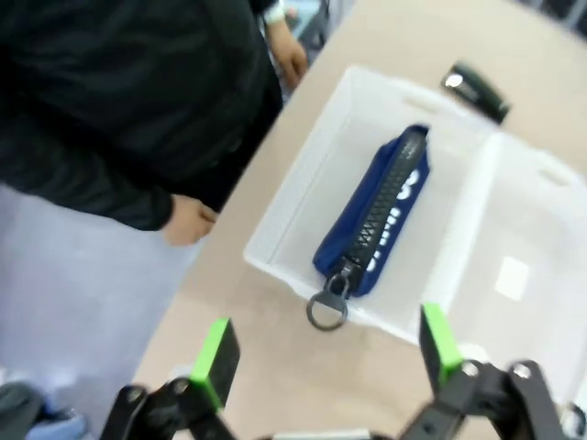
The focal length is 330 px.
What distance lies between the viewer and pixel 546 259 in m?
0.38

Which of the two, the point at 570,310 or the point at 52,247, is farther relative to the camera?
the point at 52,247

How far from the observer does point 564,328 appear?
350mm

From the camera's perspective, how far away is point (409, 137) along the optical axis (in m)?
0.36

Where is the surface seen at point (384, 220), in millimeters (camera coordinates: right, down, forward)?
(91, -5, 330)

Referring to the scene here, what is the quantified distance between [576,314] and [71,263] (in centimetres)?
192.7

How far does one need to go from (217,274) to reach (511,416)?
15.30 inches

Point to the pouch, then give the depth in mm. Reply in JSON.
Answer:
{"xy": [378, 221], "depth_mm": 330}

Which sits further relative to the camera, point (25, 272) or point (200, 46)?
point (25, 272)

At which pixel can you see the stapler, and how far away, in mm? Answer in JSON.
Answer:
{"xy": [472, 85], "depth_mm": 425}

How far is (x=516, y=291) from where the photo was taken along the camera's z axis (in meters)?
0.38

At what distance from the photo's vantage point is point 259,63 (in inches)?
19.42

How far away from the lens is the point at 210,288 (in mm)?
420

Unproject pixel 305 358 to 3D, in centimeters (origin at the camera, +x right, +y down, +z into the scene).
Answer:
(1.4, 16.2, 38.4)

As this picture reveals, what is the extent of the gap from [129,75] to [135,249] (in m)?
1.29

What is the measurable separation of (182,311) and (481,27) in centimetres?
73.6

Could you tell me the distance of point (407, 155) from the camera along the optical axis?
0.35 metres

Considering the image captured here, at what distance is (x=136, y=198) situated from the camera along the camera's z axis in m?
0.43

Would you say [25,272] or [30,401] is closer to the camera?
[30,401]
